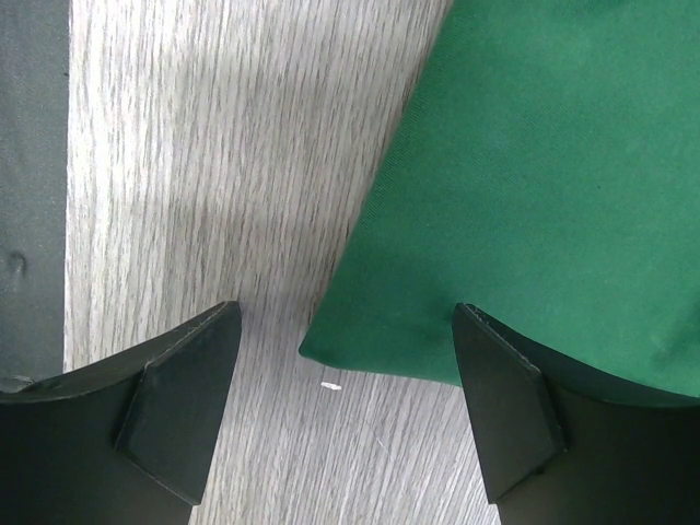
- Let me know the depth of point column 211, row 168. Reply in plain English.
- The camera sees point column 211, row 168 at a depth of 135 mm.
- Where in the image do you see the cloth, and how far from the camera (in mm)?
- column 547, row 186, 156 mm
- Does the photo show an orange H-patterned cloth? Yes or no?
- No.
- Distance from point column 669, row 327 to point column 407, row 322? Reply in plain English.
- Point column 407, row 322 and point column 669, row 327 are 128 mm apart.
